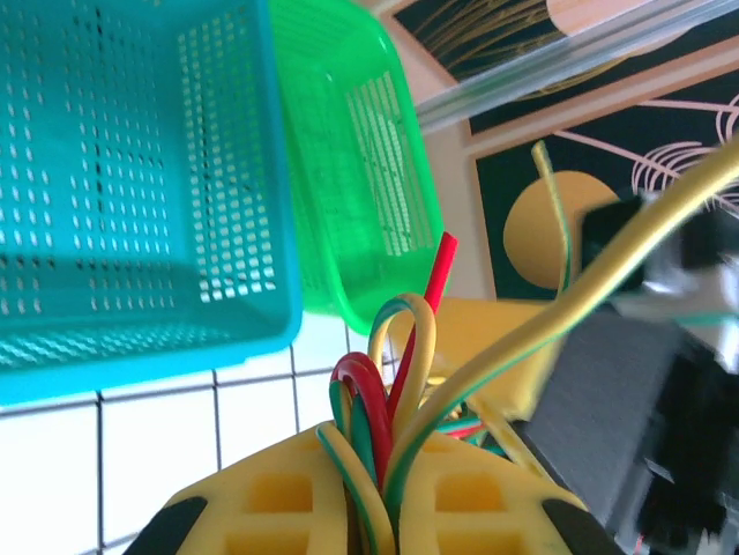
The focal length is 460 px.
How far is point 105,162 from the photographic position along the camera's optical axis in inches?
14.09

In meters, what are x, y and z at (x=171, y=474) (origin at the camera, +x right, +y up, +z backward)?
(-0.157, -0.156, -0.363)

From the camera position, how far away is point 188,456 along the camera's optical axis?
0.378 metres

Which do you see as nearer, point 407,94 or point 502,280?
point 407,94

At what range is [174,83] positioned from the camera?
1.371 ft

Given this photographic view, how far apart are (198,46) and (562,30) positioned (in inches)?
20.24

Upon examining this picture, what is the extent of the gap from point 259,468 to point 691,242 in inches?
6.63

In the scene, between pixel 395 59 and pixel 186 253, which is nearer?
pixel 186 253

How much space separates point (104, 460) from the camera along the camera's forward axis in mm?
325

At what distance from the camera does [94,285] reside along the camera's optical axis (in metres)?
0.339

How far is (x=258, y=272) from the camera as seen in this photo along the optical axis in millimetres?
373

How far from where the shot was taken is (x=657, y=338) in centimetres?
12.7

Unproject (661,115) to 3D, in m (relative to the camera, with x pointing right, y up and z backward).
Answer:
(0.402, 0.225, -0.618)

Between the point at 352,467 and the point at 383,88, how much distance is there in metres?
0.622

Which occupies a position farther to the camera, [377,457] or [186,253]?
[186,253]

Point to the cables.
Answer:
(379, 399)

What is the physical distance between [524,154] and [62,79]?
0.616 m

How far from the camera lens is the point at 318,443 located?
81 millimetres
